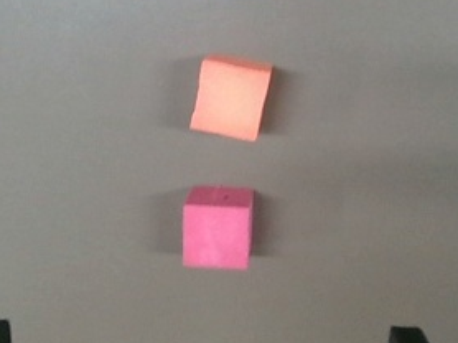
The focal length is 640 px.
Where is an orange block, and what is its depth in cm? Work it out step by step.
Location: (233, 84)
Opposite edges: (198, 90), (264, 103)
Span in pixels = sqrt((264 - 198)^2 + (103 - 90)^2) = 67 px
Physical span: about 5.9 cm
Depth = focal length * physical span / span in pixels = 640 * 5.9 / 67 = 56.4 cm
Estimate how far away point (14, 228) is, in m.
0.655
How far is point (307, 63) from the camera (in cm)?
60.5
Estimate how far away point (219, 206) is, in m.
0.578
